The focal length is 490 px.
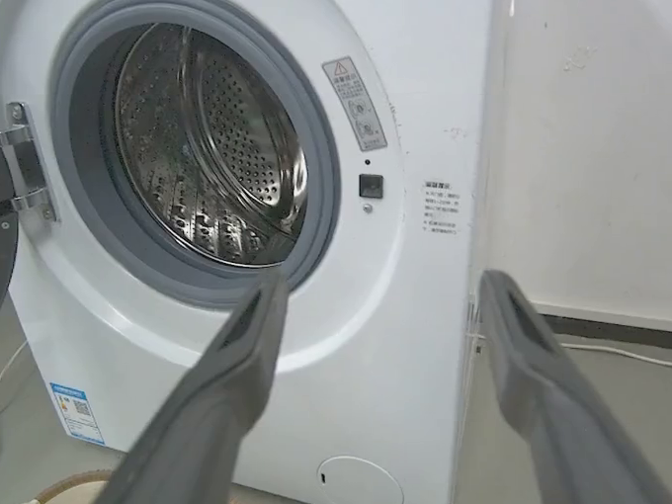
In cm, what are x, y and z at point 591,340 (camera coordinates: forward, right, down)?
(97.7, 53.2, 18.4)

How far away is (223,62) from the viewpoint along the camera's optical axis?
68.8cm

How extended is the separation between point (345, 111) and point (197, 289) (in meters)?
0.289

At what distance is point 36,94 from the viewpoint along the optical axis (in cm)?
54.4

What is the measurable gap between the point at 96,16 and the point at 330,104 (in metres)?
0.248

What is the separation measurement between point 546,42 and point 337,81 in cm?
55.6

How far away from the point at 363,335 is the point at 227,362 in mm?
420

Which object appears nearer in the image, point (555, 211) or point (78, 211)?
point (78, 211)

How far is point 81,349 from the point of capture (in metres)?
0.677

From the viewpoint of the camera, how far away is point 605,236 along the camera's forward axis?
88.9 cm

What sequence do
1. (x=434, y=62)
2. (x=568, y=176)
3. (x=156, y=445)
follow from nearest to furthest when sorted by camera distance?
(x=156, y=445)
(x=434, y=62)
(x=568, y=176)

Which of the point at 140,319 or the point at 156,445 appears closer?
the point at 156,445

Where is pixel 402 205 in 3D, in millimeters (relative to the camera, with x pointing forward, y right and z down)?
(436, 60, -43)

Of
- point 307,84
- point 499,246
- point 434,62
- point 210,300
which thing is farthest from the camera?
point 499,246

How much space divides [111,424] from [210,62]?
54.1 centimetres

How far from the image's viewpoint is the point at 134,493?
6.4cm

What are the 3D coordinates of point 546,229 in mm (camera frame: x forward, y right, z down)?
(925, 412, -44)

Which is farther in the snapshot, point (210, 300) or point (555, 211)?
point (555, 211)

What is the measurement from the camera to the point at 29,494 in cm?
73.2

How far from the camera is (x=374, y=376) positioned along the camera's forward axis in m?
0.514

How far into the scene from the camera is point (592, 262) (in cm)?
91.9

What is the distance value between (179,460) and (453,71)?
1.163 ft

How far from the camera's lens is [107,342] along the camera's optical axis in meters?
0.651
